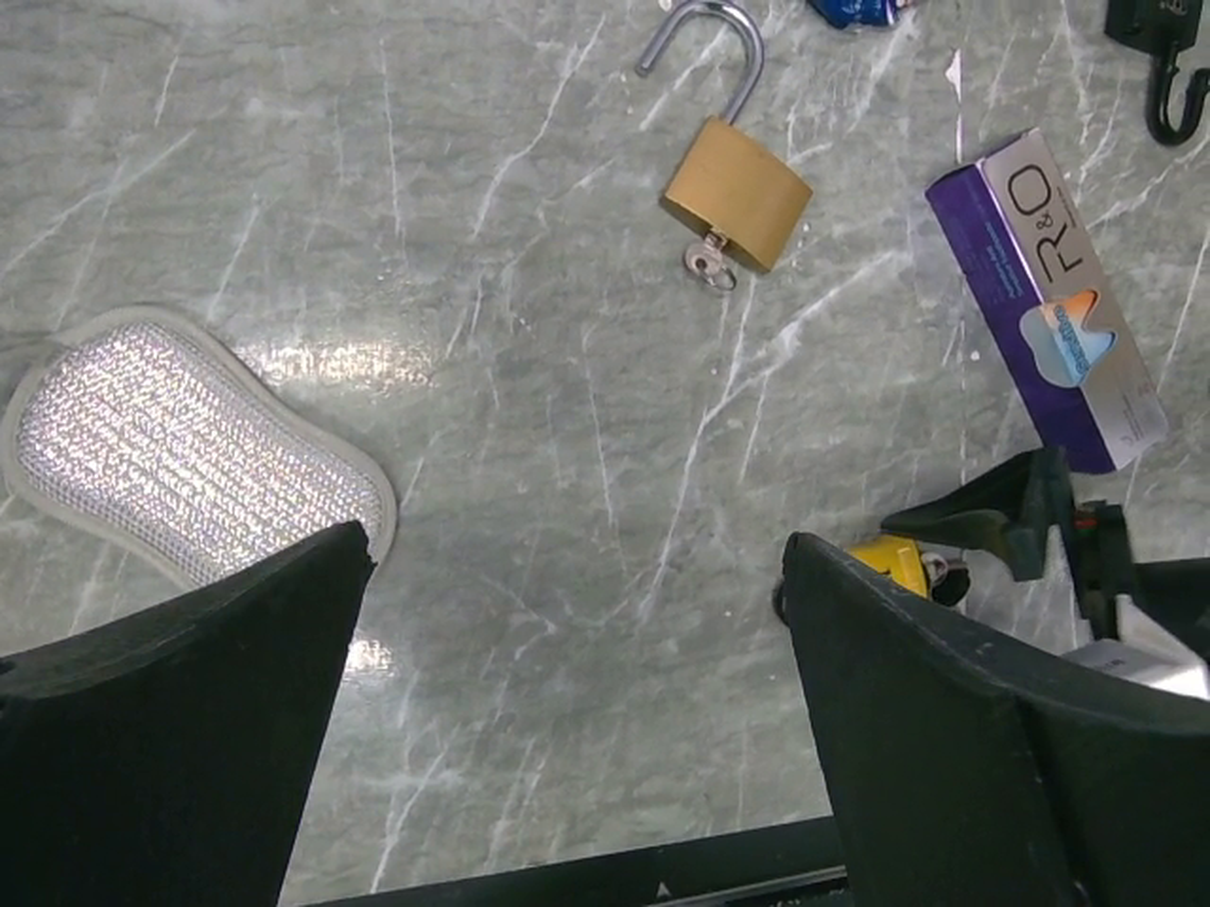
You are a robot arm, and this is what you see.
Before I go further, how long is the toothpaste box seen at (1006,212)?
18.6 cm
How far does the toothpaste box seen at (1006,212) sit from the padlock seen at (732,193)?
14.8 cm
